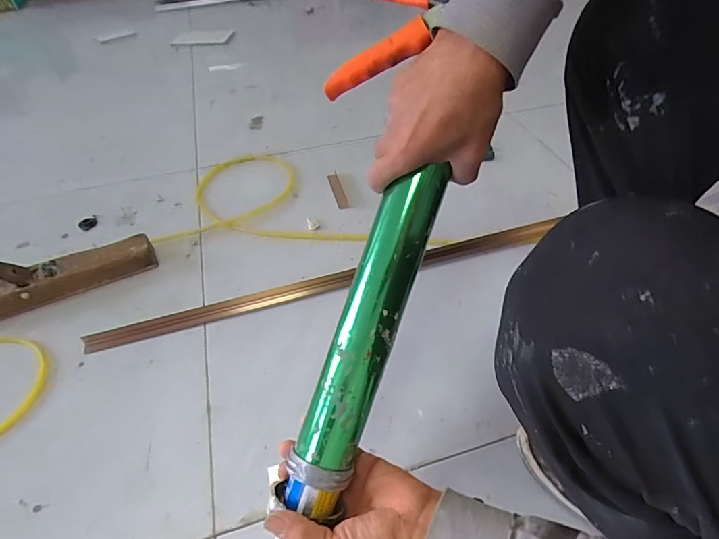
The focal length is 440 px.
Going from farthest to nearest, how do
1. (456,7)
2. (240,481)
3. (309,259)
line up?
(309,259) > (240,481) > (456,7)

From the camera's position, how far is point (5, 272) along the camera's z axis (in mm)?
677

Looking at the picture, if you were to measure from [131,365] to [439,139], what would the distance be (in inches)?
21.47

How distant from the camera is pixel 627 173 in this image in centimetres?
41.7

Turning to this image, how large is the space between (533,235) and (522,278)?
61.9cm

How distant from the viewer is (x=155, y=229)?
34.51 inches

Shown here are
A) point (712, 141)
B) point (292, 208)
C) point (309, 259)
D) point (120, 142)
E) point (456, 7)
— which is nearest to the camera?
point (456, 7)

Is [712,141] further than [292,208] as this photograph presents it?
No

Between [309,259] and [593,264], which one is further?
[309,259]

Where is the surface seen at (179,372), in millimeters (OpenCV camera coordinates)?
(-253, 147, 635)

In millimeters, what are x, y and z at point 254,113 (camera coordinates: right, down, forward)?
(-262, -390, 1143)

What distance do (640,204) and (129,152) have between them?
177.2 centimetres

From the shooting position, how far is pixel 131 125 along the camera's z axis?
5.150ft

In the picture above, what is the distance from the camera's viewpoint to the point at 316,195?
0.914 meters

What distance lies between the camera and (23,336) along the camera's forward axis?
0.672 m

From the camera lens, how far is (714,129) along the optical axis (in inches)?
13.68

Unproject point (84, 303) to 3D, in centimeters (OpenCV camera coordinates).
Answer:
(-42.9, 5.5, 71.8)

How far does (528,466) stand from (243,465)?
341 millimetres

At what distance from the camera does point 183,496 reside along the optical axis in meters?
0.517

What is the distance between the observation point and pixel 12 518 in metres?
0.501

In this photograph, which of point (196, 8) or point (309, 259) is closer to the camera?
point (309, 259)

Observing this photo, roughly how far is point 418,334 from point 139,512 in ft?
1.344

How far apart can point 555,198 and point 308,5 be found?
124.8cm
